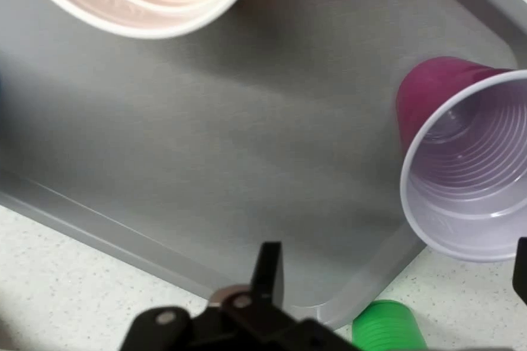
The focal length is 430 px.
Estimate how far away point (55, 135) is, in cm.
30.0
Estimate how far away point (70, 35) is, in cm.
26.7
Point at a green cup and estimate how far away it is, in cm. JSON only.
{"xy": [386, 328], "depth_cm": 35.4}
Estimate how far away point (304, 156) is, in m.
0.313
